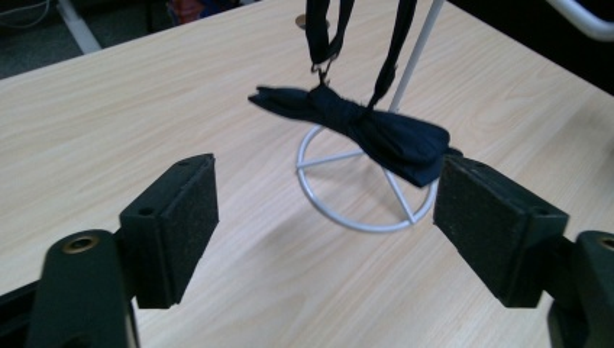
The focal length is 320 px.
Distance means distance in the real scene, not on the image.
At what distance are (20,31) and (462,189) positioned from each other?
1851 millimetres

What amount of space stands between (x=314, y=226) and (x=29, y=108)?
30.3cm

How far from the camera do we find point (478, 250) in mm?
85

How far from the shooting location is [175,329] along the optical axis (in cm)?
21.6

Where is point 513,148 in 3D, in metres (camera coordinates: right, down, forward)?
(0.231, -0.029, 0.351)

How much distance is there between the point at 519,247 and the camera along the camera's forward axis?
0.072 metres

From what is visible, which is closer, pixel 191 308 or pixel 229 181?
pixel 191 308

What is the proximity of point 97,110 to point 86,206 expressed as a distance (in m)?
0.111

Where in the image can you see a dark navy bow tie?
(355,131)

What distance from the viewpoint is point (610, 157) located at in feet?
1.189

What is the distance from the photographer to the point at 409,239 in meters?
0.275

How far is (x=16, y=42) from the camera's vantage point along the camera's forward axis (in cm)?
127.4

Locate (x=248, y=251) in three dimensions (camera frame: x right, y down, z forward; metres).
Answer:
(-0.047, 0.062, 0.253)

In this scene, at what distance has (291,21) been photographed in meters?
0.445

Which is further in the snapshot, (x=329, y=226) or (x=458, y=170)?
(x=329, y=226)

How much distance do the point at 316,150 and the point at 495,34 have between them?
382 millimetres

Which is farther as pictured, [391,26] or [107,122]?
[391,26]

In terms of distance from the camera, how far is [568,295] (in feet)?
0.219
